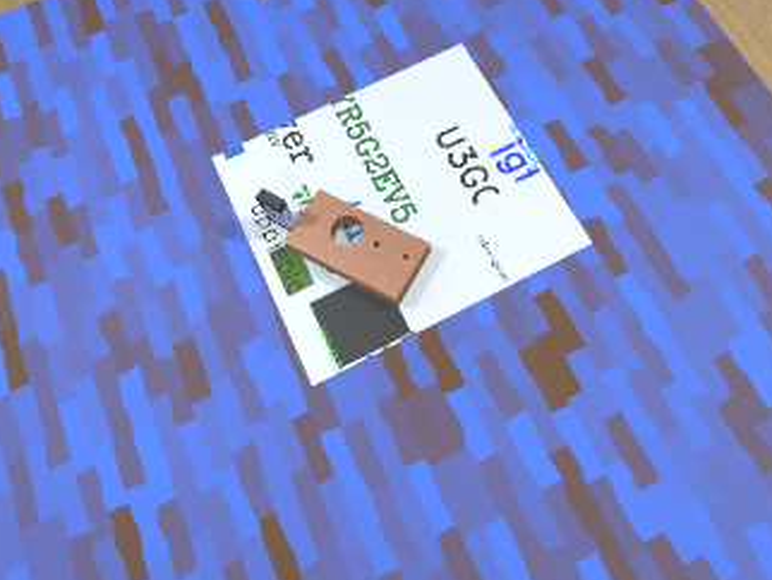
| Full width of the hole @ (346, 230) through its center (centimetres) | 3.1 |
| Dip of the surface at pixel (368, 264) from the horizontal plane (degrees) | 0 |
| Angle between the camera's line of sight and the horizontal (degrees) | 70 |
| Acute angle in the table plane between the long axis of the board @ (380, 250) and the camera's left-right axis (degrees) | 30 |
